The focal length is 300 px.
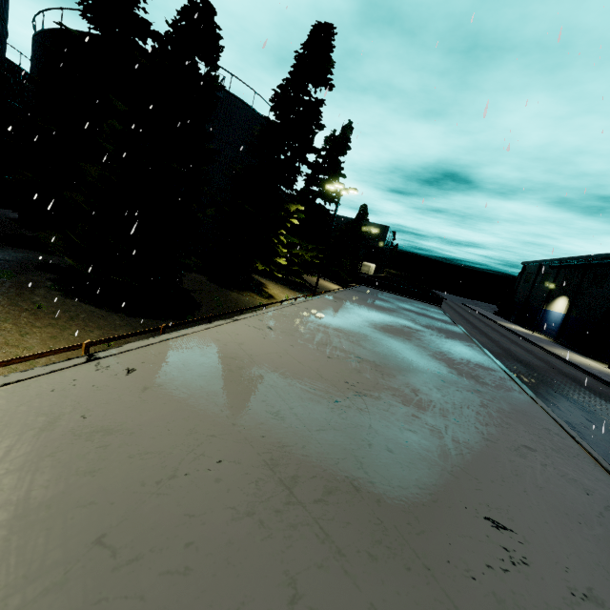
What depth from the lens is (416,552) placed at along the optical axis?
2.63ft

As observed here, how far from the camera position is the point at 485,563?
0.82 metres

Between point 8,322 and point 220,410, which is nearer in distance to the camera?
point 220,410

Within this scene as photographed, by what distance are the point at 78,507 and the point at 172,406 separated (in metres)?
0.46

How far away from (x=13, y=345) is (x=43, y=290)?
12.6 feet

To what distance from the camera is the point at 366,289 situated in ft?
28.8

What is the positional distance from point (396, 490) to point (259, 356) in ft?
3.44

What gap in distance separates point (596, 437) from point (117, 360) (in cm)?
1999

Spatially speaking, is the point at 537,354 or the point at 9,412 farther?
the point at 537,354

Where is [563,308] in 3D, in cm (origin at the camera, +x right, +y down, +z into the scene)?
(4857, 63, 5725)

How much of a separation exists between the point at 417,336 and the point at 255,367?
261 cm

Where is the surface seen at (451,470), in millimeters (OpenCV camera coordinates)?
(573, 648, 1195)

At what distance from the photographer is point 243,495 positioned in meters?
0.84

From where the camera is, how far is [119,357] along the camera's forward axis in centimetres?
140

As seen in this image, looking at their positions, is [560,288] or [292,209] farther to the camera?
[560,288]

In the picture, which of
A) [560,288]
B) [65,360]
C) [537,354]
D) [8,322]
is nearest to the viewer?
[65,360]

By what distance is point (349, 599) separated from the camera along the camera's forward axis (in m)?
0.65

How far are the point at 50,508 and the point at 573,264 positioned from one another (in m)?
73.7

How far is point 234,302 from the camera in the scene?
1852 cm

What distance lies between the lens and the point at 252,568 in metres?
0.66

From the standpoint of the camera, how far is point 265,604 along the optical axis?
0.60 meters

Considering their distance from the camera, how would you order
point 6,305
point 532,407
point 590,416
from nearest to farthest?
1. point 532,407
2. point 6,305
3. point 590,416

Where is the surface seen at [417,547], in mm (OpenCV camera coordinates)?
(302, 649, 816)
